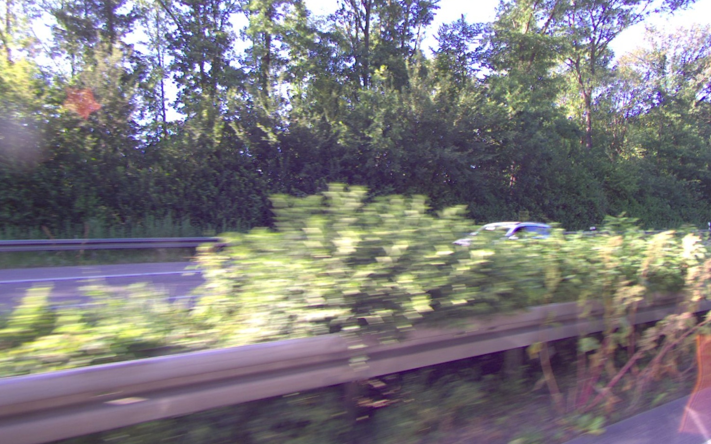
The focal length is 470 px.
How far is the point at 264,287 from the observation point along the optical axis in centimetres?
1036

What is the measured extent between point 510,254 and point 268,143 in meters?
18.1

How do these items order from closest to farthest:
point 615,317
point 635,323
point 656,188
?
1. point 615,317
2. point 635,323
3. point 656,188

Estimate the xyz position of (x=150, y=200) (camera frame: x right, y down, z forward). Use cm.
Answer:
(-767, -76, 1725)

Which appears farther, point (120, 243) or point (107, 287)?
point (120, 243)

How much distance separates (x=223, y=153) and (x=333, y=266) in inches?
703

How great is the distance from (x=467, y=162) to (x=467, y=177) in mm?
1129

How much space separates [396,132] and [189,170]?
933 centimetres

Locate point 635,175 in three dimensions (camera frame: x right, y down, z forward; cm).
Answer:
(2141, -346, 3741)

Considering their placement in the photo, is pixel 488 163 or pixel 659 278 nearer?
pixel 659 278

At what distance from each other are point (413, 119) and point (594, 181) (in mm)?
17134

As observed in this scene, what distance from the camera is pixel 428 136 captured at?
24787 mm

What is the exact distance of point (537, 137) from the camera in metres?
26.9

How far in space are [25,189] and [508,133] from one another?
21.6 meters

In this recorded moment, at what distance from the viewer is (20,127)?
50.5ft

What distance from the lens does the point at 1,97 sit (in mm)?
17167

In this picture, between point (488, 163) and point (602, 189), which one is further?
point (602, 189)

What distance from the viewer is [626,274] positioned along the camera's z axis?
4.41 metres

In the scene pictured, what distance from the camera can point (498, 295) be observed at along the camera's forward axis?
3.36m

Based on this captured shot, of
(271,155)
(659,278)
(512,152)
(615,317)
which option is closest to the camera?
(615,317)

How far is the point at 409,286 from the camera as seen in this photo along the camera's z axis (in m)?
2.79

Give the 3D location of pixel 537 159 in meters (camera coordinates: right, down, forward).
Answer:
(10.37, -3.43, 27.62)

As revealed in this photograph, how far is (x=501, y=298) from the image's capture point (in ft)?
10.6
